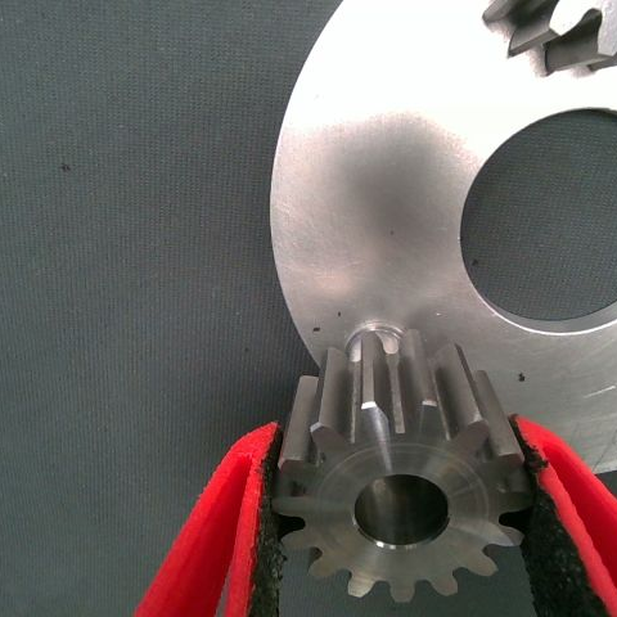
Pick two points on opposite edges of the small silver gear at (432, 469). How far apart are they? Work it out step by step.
Physical size ≈ 4.0 cm
Opposite edges: (281, 450), (527, 481)
Apparent size = sqrt((527 - 281)^2 + (481 - 450)^2) = 248 px
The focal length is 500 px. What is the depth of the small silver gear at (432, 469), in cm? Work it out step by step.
Distance = focal length * physical size / apparent size = 500 * 4.0 / 248 = 8.1 cm
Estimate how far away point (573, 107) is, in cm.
10.1
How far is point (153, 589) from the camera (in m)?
0.061
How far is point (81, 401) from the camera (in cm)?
14.1
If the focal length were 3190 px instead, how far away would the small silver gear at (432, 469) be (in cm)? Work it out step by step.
Distance = focal length * physical size / apparent size = 3190 * 4.0 / 248 = 51.5 cm
